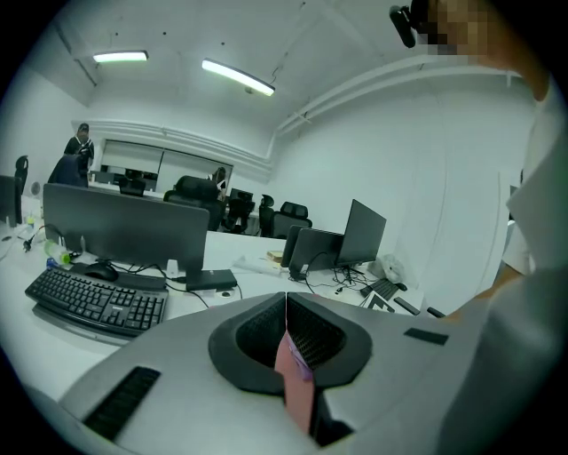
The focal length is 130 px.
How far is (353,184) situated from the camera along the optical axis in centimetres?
152.5

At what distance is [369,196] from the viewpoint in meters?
1.336

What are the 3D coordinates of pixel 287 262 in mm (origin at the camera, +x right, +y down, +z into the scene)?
(15, 186, 689)

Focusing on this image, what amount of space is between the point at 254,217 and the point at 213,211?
2.101 meters

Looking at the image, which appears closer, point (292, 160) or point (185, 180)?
point (185, 180)

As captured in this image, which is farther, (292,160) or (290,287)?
(292,160)

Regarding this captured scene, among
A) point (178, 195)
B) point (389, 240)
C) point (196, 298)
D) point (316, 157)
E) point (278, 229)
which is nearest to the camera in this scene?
point (196, 298)

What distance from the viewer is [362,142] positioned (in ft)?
4.692

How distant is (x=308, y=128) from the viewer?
2471 mm

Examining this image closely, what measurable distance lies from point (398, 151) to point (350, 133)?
0.815 metres

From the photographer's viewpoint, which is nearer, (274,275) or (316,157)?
(274,275)

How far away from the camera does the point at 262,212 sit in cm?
207.9

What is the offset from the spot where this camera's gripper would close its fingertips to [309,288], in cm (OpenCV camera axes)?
(10.4, 23.3, 47.9)

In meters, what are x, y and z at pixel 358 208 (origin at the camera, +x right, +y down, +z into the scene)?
(0.389, -0.099, 0.663)

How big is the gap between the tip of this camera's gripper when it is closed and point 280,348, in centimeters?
29.2

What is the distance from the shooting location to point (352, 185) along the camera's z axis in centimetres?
153.5

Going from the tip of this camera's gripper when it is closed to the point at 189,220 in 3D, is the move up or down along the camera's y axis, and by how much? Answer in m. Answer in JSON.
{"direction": "up", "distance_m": 0.074}

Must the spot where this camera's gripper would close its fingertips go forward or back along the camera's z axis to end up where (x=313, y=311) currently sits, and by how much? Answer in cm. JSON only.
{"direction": "back", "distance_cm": 3.5}

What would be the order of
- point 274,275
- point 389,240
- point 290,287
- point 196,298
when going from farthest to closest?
point 389,240, point 274,275, point 290,287, point 196,298

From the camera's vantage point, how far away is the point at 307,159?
2349 millimetres

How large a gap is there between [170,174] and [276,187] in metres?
2.595

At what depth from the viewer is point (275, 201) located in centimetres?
313.7

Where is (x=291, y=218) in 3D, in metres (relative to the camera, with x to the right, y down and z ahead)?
(0.080, -0.113, 1.698)

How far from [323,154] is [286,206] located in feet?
3.911

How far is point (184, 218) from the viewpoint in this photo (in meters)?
0.387

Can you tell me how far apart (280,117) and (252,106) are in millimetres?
703

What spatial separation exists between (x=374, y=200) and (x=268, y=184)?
2856 mm
